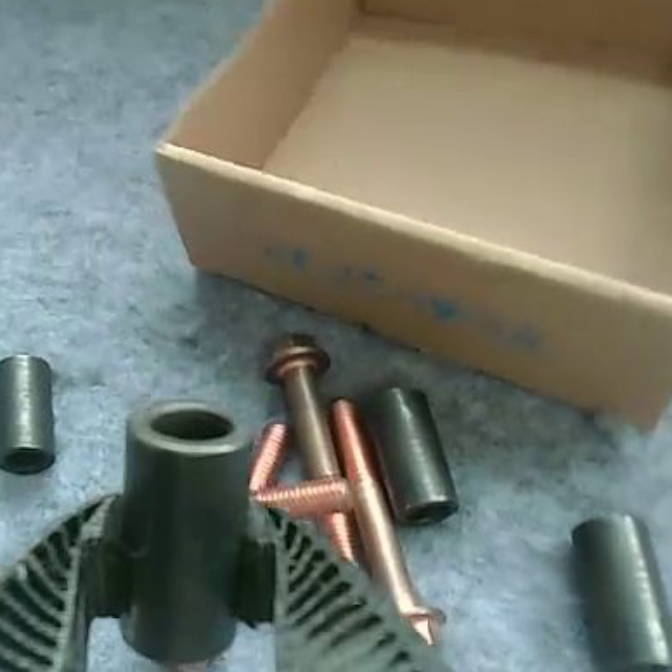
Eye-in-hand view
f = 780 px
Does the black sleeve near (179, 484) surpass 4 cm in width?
No
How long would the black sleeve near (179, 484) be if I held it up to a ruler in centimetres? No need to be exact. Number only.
4
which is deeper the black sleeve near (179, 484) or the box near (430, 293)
box
